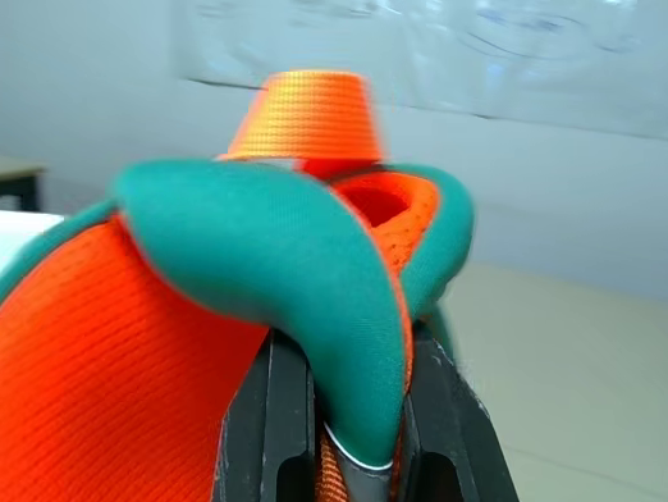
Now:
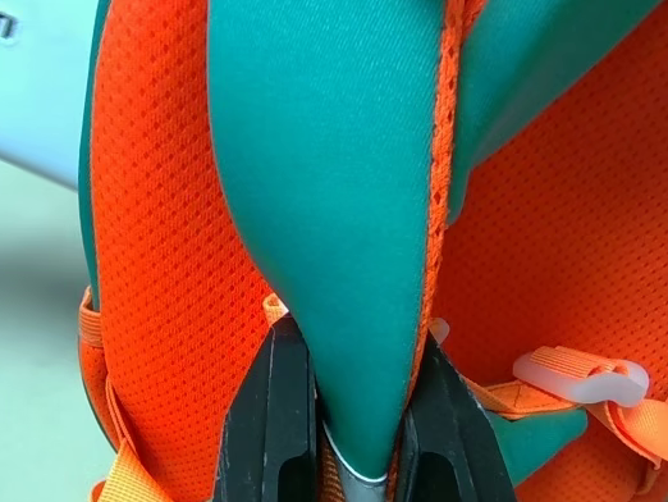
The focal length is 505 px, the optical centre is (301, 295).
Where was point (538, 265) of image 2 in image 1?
out of view
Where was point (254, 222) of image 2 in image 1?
moved
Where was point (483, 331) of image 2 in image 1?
out of view
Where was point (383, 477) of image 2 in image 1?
moved
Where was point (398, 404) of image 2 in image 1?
moved
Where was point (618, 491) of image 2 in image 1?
out of view
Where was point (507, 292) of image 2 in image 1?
out of view
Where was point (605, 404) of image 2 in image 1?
out of view
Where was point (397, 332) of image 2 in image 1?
moved
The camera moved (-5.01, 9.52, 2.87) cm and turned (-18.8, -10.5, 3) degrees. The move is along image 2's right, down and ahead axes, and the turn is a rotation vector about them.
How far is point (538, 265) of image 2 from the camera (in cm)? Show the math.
Same point in image 1: out of view, so can't triangulate
Depth ~ 13.1 cm
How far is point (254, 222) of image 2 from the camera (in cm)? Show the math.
Same point in image 1: it moved, so can't triangulate
Depth ~ 9.1 cm
